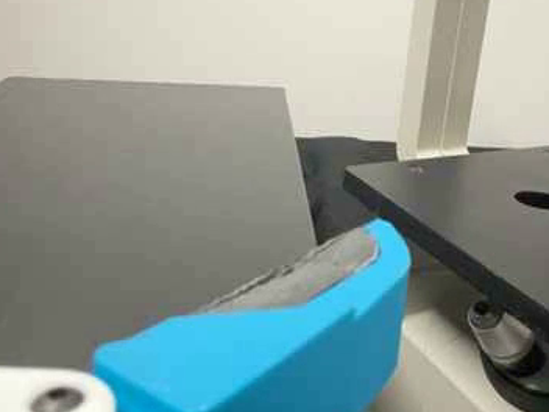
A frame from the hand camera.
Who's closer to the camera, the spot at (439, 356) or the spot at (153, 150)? The spot at (439, 356).
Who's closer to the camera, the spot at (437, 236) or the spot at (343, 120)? The spot at (437, 236).
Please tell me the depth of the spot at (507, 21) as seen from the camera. 100.5 cm.
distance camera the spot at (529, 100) 105.4 cm.
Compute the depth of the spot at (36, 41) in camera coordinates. 105.6 cm.
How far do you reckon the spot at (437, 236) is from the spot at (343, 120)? 80.4 cm.
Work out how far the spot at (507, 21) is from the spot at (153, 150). 74.5 cm.
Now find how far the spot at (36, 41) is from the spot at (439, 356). 89.2 cm.
